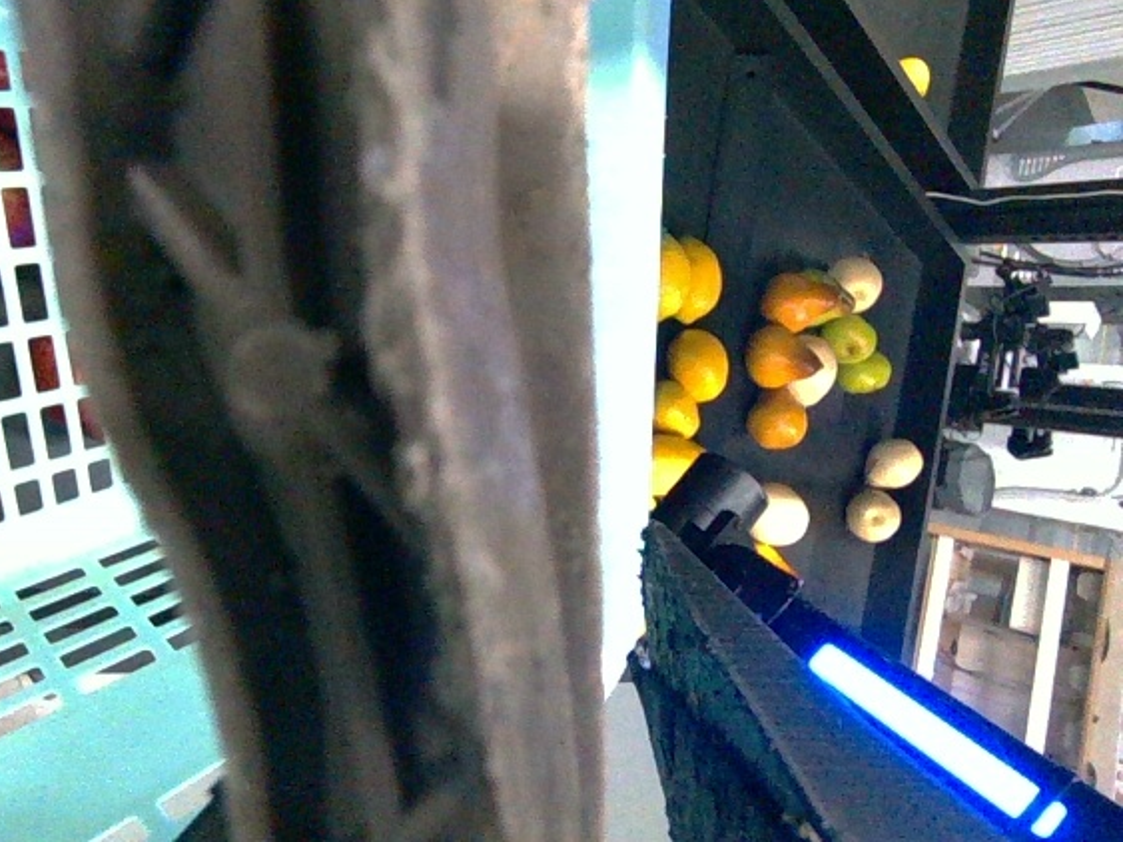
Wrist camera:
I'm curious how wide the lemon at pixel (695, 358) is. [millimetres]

71

